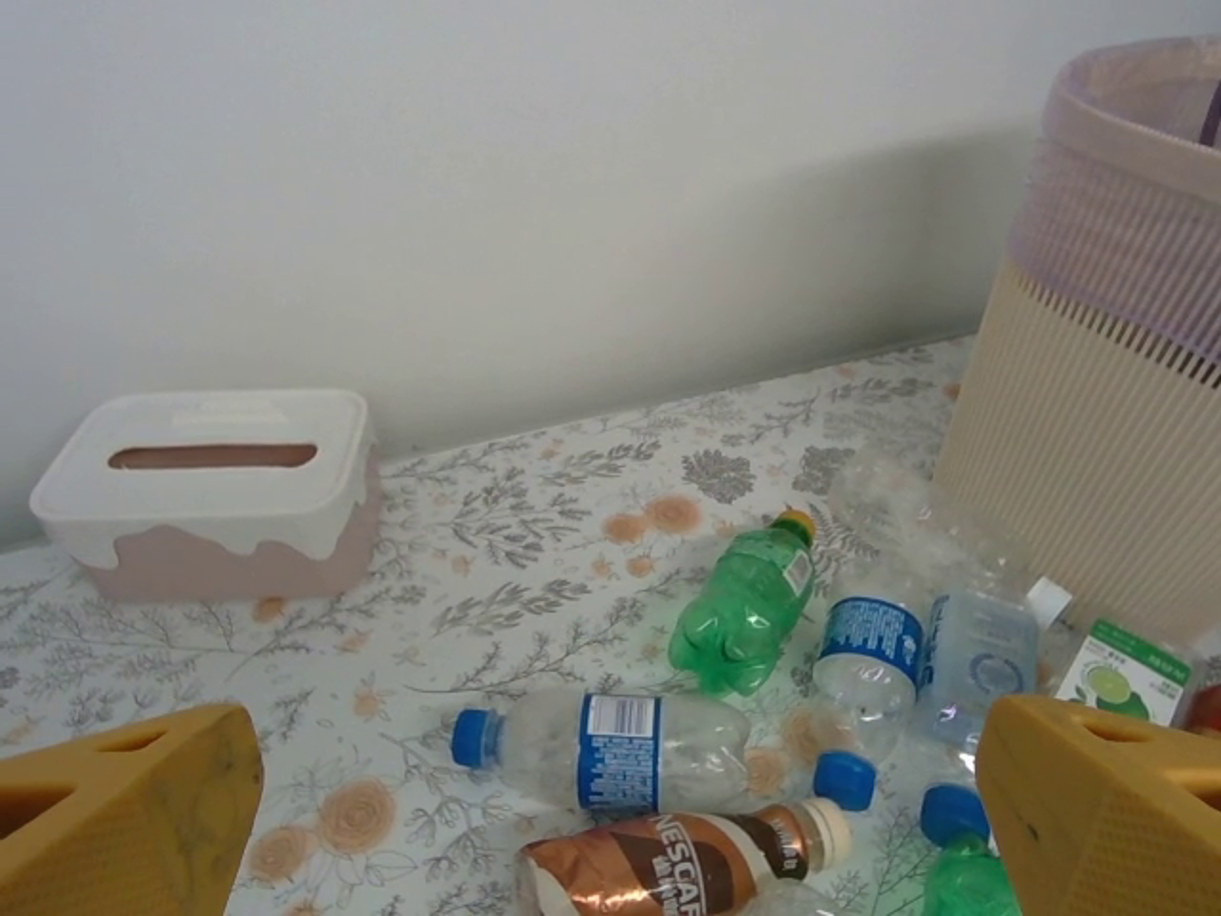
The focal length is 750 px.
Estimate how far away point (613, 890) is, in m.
0.32
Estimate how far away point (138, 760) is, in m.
0.07
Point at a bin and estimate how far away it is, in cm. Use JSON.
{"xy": [1126, 380], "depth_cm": 39.8}
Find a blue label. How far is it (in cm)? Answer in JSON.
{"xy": [611, 749], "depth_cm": 37.9}
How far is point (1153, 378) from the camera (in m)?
0.39
